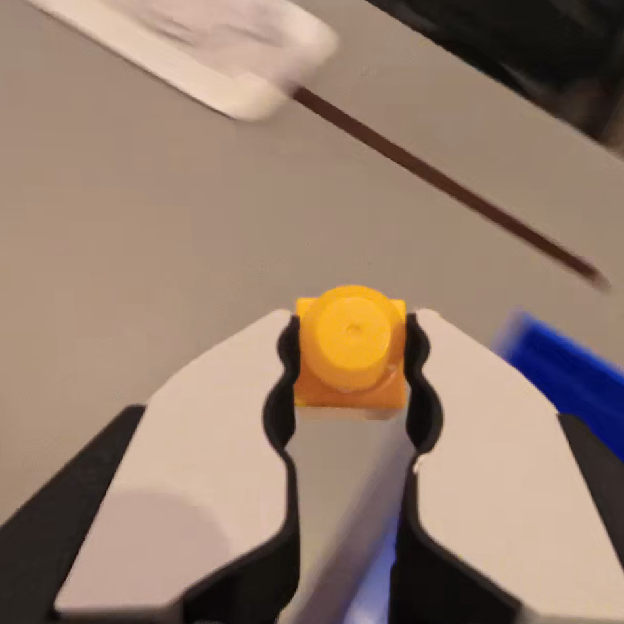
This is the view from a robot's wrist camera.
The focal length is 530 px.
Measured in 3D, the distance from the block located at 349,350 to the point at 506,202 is 16.2 in.
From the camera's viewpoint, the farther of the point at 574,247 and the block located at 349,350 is the point at 574,247.
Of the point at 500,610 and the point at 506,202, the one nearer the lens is the point at 500,610.
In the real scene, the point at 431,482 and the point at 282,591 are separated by 1.0 in, point to point.
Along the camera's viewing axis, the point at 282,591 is 2.9 in out.
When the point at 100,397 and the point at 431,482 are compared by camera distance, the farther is the point at 100,397.
